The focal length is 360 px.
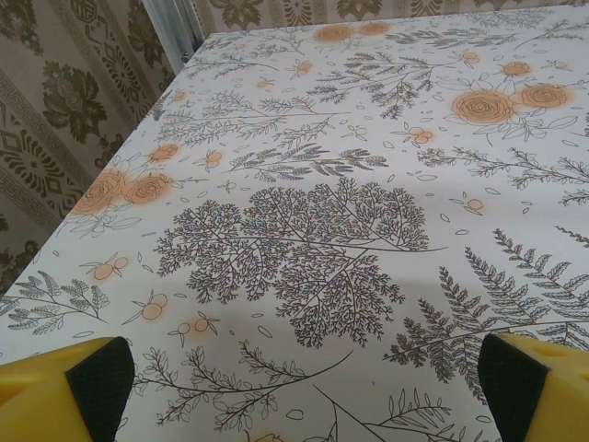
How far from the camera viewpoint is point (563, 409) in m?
0.065

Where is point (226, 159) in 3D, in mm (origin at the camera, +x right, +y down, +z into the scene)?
(-51, -45, 259)

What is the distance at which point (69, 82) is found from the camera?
1.039 feet

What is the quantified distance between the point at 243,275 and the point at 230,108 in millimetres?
169

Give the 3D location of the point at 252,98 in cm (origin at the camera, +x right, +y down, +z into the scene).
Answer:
(-3.9, -10.5, 30.7)

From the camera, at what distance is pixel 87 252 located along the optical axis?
0.222m

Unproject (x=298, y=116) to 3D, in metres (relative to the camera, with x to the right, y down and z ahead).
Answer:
(0.001, -0.082, 0.278)

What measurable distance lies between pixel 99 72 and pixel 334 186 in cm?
27.7

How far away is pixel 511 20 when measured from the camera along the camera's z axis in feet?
1.045

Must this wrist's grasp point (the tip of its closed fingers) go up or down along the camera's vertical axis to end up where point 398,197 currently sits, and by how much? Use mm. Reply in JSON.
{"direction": "up", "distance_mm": 48}

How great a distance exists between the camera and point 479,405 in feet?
0.445

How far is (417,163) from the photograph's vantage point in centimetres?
22.4

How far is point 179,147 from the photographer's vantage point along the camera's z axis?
0.278 m

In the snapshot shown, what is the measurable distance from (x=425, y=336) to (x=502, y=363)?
75 mm

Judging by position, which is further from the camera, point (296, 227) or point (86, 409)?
point (296, 227)

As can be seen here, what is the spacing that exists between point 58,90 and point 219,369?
0.945 feet

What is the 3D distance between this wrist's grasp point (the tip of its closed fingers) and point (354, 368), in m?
0.069

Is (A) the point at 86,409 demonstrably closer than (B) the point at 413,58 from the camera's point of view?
Yes

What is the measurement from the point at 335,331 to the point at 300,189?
0.096 m

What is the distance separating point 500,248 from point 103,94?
37.0 cm

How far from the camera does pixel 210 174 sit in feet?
0.824

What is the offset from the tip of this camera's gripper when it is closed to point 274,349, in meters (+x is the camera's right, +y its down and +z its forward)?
(-0.012, 0.024, 0.070)

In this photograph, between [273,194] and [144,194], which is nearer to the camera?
[273,194]

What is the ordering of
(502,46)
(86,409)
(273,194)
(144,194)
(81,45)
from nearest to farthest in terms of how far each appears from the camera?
1. (86,409)
2. (273,194)
3. (144,194)
4. (502,46)
5. (81,45)

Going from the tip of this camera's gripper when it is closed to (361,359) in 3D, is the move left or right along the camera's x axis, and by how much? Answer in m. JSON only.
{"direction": "right", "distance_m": 0.026}

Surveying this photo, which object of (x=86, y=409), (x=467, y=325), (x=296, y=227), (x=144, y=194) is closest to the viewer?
(x=86, y=409)

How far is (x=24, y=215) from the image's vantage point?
0.937ft
